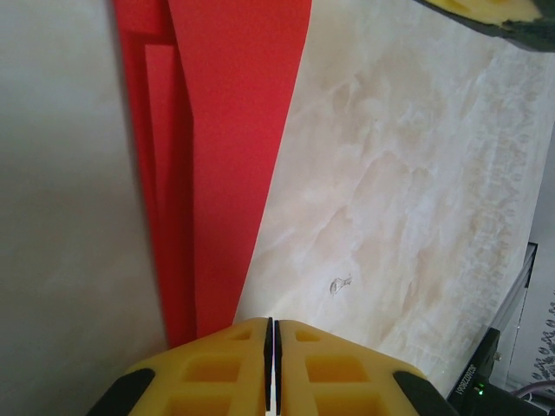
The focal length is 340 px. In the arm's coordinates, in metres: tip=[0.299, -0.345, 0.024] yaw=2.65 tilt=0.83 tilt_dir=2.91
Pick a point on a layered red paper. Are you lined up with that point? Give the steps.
Layered red paper: at (211, 65)
Spot straight below the gripper: (252, 322)
Gap right in the image ≈ -0.015 m
Gap up in the image ≈ 0.068 m
Image right, in the arm's axes = (cos(yaw), sin(yaw)) = (cos(2.65), sin(2.65)) = (-0.882, 0.472)
Image up, in the arm's axes = (-sin(yaw), cos(yaw)) = (-0.472, -0.882)
Move = gap right · image right + gap up · image up = -0.015 · (-0.882, 0.472) + 0.068 · (-0.472, -0.882) = (-0.019, -0.067) m
New position = tip + move = (0.299, -0.345) + (-0.019, -0.067) = (0.280, -0.412) m
Length of the move = √((-0.019)² + (-0.067)²) = 0.070 m
Lined up (within 0.02 m)? 0.070 ≥ 0.02, so no
